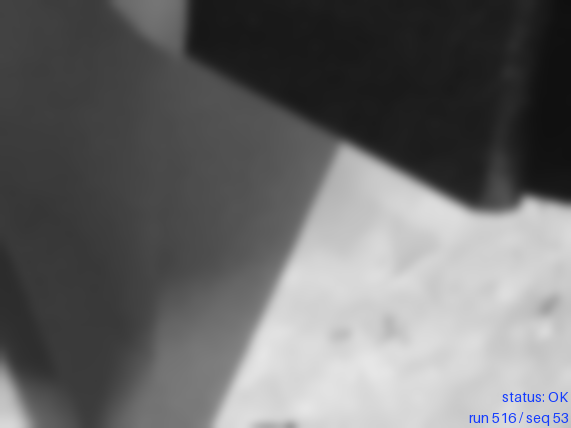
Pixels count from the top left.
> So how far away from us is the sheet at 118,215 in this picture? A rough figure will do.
0.11 m from the camera.
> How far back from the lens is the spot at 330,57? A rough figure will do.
About 0.06 m from the camera.
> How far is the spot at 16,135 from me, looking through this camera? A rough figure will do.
0.10 m, roughly.
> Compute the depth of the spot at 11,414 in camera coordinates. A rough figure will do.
0.11 m, roughly.
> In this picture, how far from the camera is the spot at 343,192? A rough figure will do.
Around 0.14 m.
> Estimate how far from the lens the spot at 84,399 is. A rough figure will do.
Close to 0.12 m.
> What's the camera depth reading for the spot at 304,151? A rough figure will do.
0.13 m or so.
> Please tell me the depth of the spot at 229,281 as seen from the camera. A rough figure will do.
Its depth is about 0.13 m.
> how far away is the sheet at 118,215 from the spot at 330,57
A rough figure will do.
roughly 0.06 m
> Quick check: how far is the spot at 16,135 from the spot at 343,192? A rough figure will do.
About 0.06 m.
